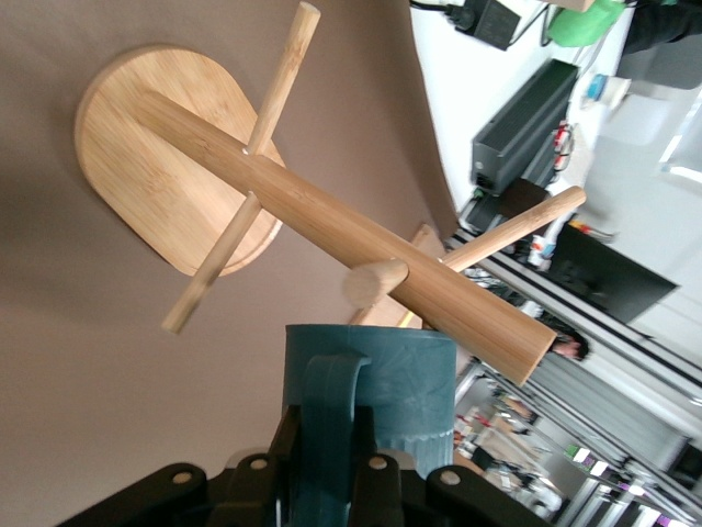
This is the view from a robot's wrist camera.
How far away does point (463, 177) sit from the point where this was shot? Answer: Roughly 0.748 meters.
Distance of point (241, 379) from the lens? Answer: Roughly 0.563 meters.
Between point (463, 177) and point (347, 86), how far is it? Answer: Roughly 0.388 meters.
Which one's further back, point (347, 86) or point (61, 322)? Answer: Point (347, 86).
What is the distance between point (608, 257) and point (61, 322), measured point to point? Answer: Roughly 1.175 meters.
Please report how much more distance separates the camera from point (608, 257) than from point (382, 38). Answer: Roughly 0.680 meters.
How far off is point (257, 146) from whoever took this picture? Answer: Roughly 0.217 meters.
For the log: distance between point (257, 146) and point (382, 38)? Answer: Roughly 0.268 meters.
